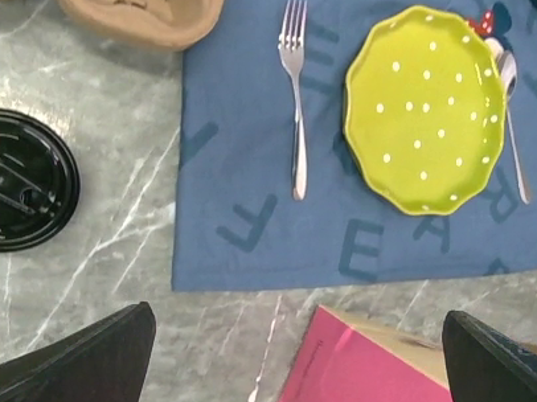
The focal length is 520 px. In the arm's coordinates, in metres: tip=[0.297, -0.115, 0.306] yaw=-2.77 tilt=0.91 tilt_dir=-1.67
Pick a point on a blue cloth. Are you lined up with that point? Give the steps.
Blue cloth: at (244, 236)
Spot straight below the gripper: (123, 245)
Error right in the picture ~ 0.096 m
Error up in the picture ~ 0.006 m
Picture right, in the arm's axes = (cos(yaw), sin(yaw)) = (cos(-2.77), sin(-2.77)) = (-0.932, -0.363)
Picture up, in the arm's axes = (-sin(yaw), cos(yaw)) = (0.363, -0.932)
Move = error right * picture right + error up * picture up = 0.096 * (-0.932, -0.363) + 0.006 * (0.363, -0.932) = (-0.087, -0.040) m
Target = tip + move = (0.297, -0.115) + (-0.087, -0.040) = (0.210, -0.155) m
Length of the move = sqrt((-0.087)**2 + (-0.040)**2) = 0.096 m
Lined up (within 0.02 m)? 0.096 >= 0.02, so no
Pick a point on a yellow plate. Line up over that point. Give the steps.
Yellow plate: at (426, 113)
Spot straight below the gripper: (123, 245)
Error right in the picture ~ 0.283 m
Error up in the picture ~ 0.124 m
Picture right, in the arm's axes = (cos(yaw), sin(yaw)) = (cos(-2.77), sin(-2.77)) = (-0.932, -0.363)
Picture up, in the arm's axes = (-sin(yaw), cos(yaw)) = (0.363, -0.932)
Move = error right * picture right + error up * picture up = 0.283 * (-0.932, -0.363) + 0.124 * (0.363, -0.932) = (-0.219, -0.218) m
Target = tip + move = (0.297, -0.115) + (-0.219, -0.218) = (0.078, -0.333) m
Length of the move = sqrt((-0.219)**2 + (-0.218)**2) = 0.309 m
Lined up already (within 0.02 m)? 0.309 >= 0.02, so no
